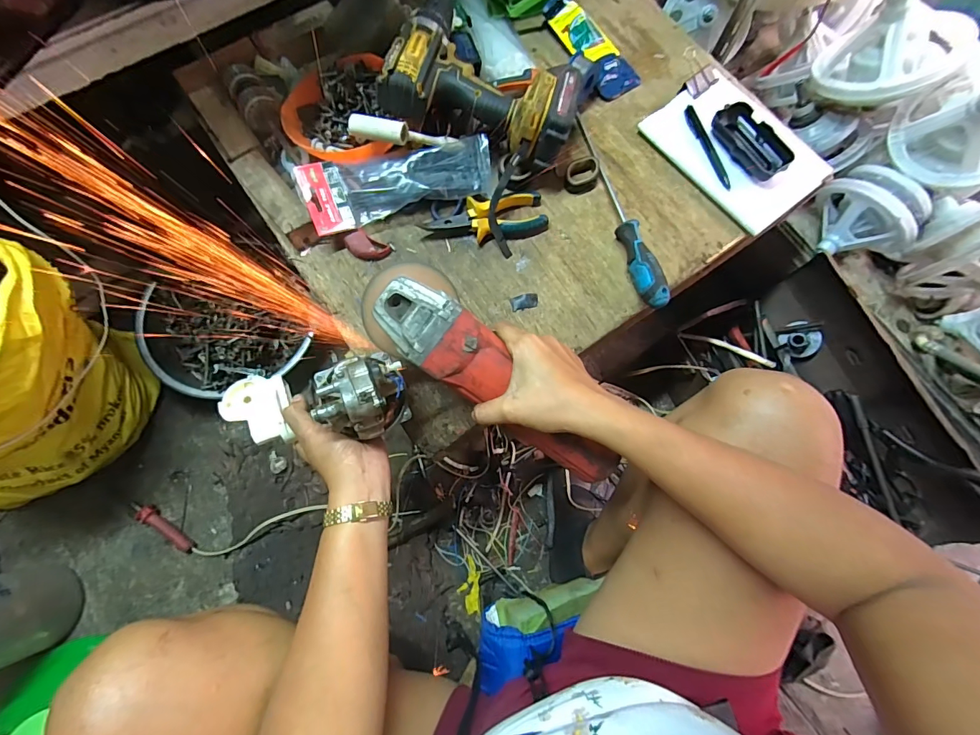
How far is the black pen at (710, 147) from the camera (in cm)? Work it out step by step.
Edge pixels: (686, 107), (730, 188)
Real span parallel to the image plane: about 12.0 cm
Apparent span = sqrt((730 - 686)^2 + (188 - 107)^2) = 92 px
Focal length: about 420 px
Depth = focal length * real span / apparent span = 420 * 12.0 / 92 = 54.8 cm
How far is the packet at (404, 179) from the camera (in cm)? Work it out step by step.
Edge pixels: (302, 201), (491, 168)
Real span parallel to the image plane: about 22.8 cm
Apparent span = sqrt((491 - 302)^2 + (201 - 168)^2) = 192 px
Depth = focal length * real span / apparent span = 420 * 22.8 / 192 = 49.9 cm
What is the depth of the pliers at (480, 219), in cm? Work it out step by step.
Edge pixels: (426, 236), (549, 219)
Real span parallel to the image plane: about 15.3 cm
Apparent span = sqrt((549 - 426)^2 + (236 - 219)^2) = 124 px
Depth = focal length * real span / apparent span = 420 * 15.3 / 124 = 51.8 cm
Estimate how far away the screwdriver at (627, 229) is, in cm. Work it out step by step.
Edge pixels: (576, 117), (661, 307)
Real span parallel to the image plane: about 25.8 cm
Apparent span = sqrt((661 - 576)^2 + (307 - 117)^2) = 208 px
Depth = focal length * real span / apparent span = 420 * 25.8 / 208 = 52.1 cm
